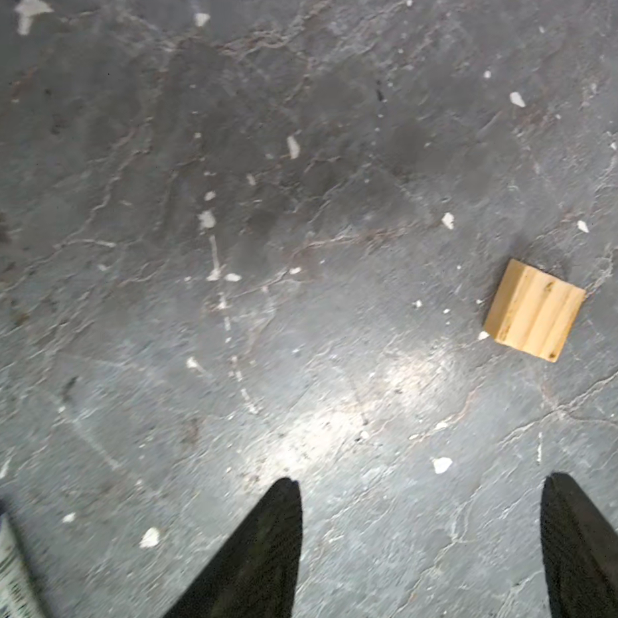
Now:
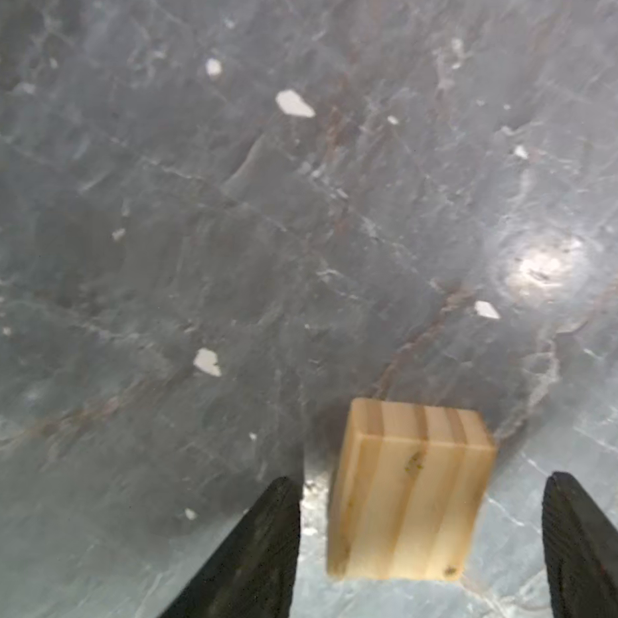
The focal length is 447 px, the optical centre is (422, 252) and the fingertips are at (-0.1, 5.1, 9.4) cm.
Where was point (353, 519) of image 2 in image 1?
[515, 310]
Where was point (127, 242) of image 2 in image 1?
[430, 149]
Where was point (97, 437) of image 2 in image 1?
[389, 247]
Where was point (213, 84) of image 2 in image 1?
[485, 82]
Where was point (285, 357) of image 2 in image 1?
[483, 227]
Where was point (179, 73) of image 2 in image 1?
[472, 74]
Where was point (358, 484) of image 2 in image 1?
[520, 292]
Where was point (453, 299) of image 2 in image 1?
[568, 216]
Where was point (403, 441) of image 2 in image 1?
[545, 274]
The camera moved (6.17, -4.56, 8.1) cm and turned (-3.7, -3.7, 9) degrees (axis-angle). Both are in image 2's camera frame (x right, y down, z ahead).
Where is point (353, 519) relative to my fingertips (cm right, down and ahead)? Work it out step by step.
Same point in image 1: (515, 310)
Lens distortion: small
Corrected for the turn = (515, 310) rotated by (3.7, 3.7, -9) degrees = (551, 264)
Parallax in y = 264 - 519 = -255 px
Pixels from centre = 264 - 252 = 12 px
Depth = (focal length * move down - pixels from centre * move ahead) / parallax = (447 * (-4.56) - 12 * 8.1) / (-255) = (-2038.32 - 97.2) / (-255) = -2135.52 / (-255) = 8.4 cm
Right of the camera ≈ -1.3 cm
Down from the camera ≈ 4.7 cm
Offset = (right, down, depth) - fingertips = (-1.3, 4.7, 8.4) - (-0.1, 5.1, 9.4) = (-1.2, -0.4, -1.0) cm
Would closing now pinch that exact spot? yes
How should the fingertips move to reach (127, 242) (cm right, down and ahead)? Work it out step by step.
Same point in image 1: (430, 149)
Lens distortion: small
Corrected for the turn = (430, 149) rotated by (3.7, 3.7, -9) degrees = (440, 116)
Parallax in x = 440 - 127 = 313 px
Pixels from centre = 440 - 422 = 18 px
Depth = (focal length * move right - pixels from centre * move ahead) / parallax = (447 * 6.17 - 18 * 8.1) / 313 = (2757.99 - 145.8) / 313 = 2612.19 / 313 = 8.3 cm
Right of the camera = (x - centre x) * depth / focal length = (127 - 422) * 8.3 / 447 = -5.5 cm
Down from the camera = (y - centre y) * depth / focal length = (242 - 252) * 8.3 / 447 = -0.2 cm
Offset = (right, down, depth) - fingertips = (-5.5, -0.2, 8.3) - (-0.1, 5.1, 9.4) = (-5.4, -5.3, -1.1) cm
Would closing now pinch that exact spot? no
